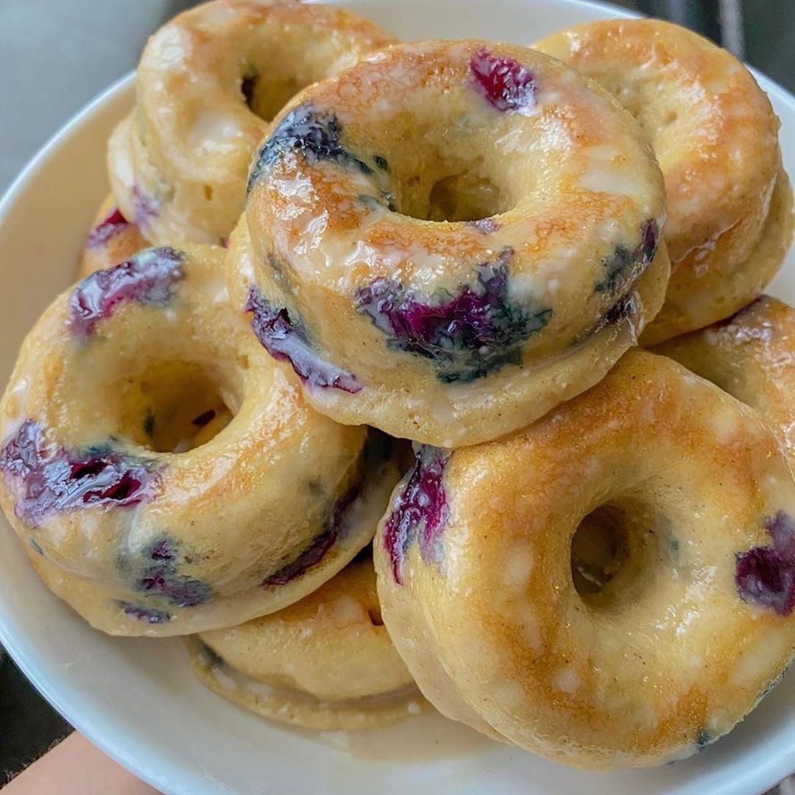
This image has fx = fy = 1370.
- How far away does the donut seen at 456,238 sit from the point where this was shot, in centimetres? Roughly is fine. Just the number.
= 23
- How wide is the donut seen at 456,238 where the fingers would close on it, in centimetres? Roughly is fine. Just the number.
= 7
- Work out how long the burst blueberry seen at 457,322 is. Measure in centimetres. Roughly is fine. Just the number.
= 3
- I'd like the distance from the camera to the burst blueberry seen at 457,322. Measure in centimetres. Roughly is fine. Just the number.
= 23
